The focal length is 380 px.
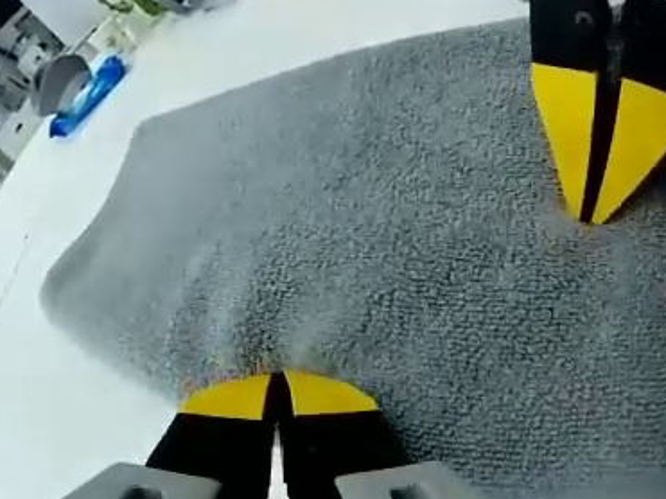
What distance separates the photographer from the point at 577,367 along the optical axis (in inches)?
3.25

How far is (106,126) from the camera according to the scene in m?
0.386

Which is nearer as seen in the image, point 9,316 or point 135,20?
point 9,316

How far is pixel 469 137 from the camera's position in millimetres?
130

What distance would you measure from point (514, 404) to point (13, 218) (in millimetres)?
657

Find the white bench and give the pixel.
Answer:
(54, 358)

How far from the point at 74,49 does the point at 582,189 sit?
10.853 feet

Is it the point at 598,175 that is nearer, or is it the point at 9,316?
the point at 598,175

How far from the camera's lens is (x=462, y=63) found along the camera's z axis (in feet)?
0.480

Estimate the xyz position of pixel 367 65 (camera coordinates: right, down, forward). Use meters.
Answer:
(0.018, -0.088, 0.169)

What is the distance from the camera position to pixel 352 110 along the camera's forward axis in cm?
16.1

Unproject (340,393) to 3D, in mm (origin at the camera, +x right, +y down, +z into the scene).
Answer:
(3, 38, 95)

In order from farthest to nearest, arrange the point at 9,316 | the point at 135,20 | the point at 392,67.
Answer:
1. the point at 135,20
2. the point at 9,316
3. the point at 392,67

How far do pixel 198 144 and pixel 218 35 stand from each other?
0.758 ft

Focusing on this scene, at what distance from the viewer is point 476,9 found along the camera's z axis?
0.592ft

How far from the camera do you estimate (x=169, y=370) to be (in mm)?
138

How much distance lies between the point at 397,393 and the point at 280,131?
0.427 feet

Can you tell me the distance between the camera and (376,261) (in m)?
0.125
